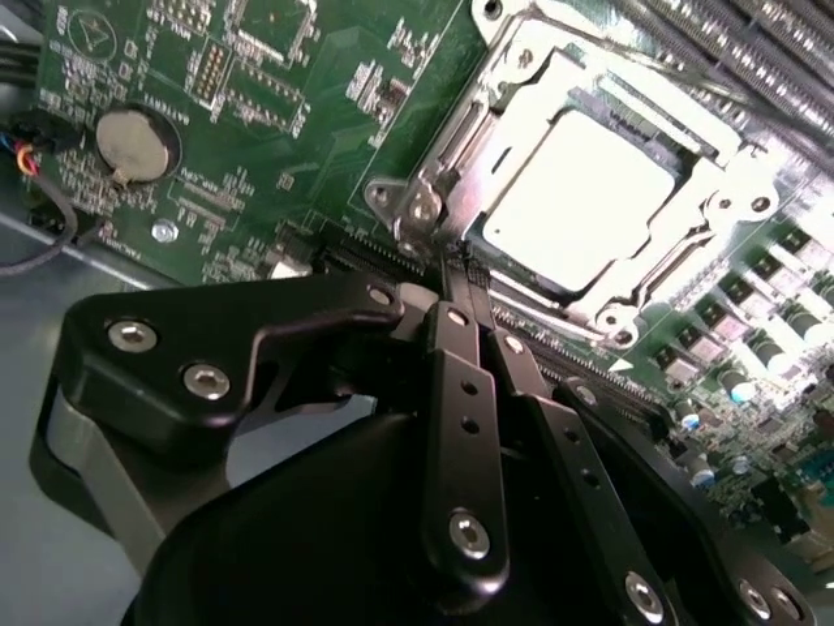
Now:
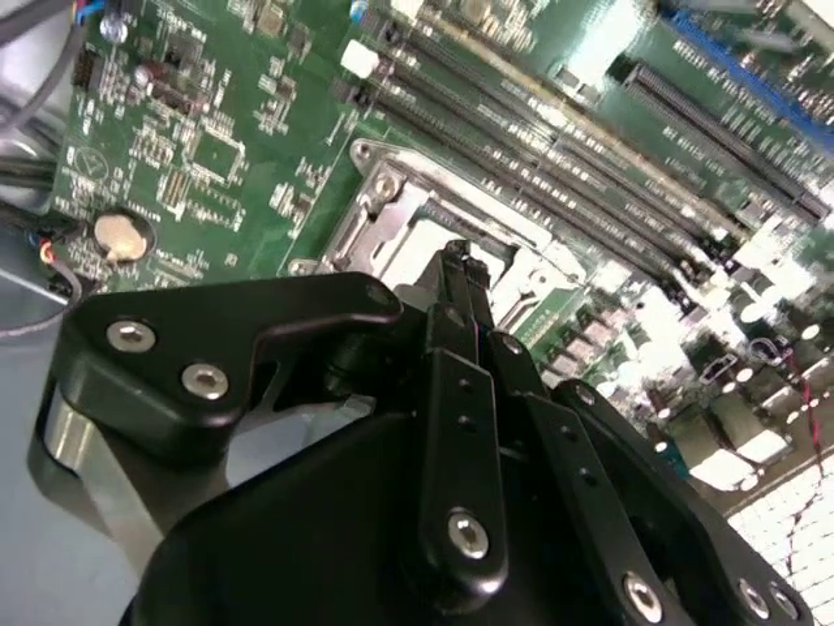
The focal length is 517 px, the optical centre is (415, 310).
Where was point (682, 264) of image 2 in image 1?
out of view
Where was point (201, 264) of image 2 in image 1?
[243, 188]
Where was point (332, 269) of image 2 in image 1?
[430, 189]
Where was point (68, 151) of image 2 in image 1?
[58, 15]
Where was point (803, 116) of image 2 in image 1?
out of view
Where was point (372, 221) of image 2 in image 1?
[495, 115]
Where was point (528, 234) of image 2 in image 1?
[710, 137]
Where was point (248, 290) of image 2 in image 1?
on the gripper
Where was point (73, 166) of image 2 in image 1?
[66, 38]
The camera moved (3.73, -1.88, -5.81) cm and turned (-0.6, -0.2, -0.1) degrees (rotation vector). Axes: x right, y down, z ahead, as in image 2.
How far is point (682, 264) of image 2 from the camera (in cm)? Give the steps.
Match in image 1: out of view, so can't triangulate
Depth ≈ 19.4 cm
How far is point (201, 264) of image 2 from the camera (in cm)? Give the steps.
Match in image 1: (243, 188)
Lens distortion: small
Without the rotation = (243, 188) rotated by (0.6, 0.2, 0.1) degrees = (245, 182)
Parallax in y = 182 - 264 = -82 px
Pixels from centre = 182 - 310 = -128 px
Depth = (focal length × move down - pixels from centre × move ahead) / parallax = (517 × (-1.88) - (-128) × (-5.81)) / (-82) = (-971.96 - 743.68) / (-82) = -1715.64 / (-82) = 20.9 cm
